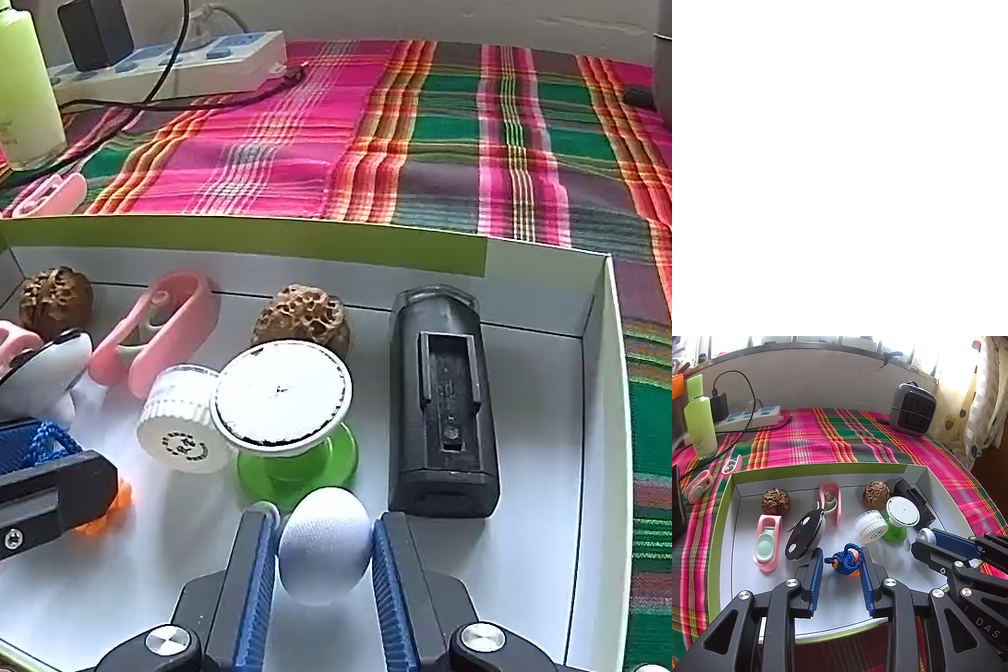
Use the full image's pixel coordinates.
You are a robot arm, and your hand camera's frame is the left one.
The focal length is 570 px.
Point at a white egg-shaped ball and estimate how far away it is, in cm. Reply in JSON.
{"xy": [323, 547], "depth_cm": 11.0}
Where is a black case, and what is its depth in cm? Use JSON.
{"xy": [441, 405], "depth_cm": 13.8}
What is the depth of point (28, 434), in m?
0.138
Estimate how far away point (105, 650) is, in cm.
12.8
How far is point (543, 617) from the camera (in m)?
0.120
